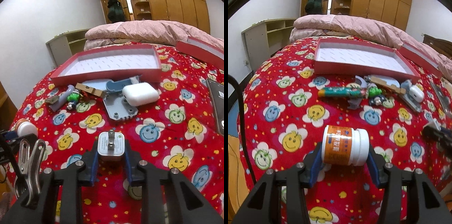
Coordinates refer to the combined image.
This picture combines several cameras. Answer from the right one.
Q1. What distance is the green tube near <342, 91> from the camera at? Use m. Number only.
A1. 0.157

Q2. Which of the orange label near <344, 145> and the shallow red box near <364, 69> is at the front, depth-wise?
A2. orange label

Q3. How long do you think the orange label near <344, 145> is? Use m. Number only.
A3. 0.036

Q4. I'm about to grab the orange label near <344, 145>. How wide is it? Use m. Number only.
A4. 0.022

